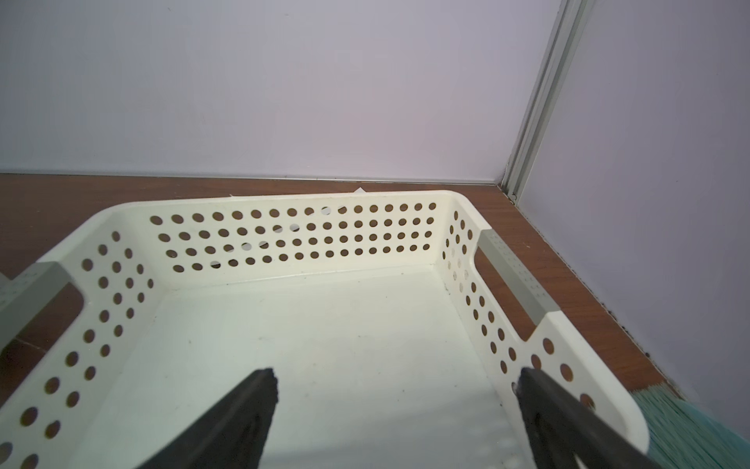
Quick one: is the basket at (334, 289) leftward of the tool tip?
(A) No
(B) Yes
B
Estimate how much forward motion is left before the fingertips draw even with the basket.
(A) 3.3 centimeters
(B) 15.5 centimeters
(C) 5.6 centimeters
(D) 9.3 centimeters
B
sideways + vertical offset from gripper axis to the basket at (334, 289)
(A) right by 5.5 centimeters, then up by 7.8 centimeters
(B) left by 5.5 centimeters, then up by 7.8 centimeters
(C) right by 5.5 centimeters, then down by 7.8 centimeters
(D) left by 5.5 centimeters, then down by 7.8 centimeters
D
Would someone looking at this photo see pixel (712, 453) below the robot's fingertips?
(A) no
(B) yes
B
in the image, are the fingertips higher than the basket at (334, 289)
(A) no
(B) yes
A
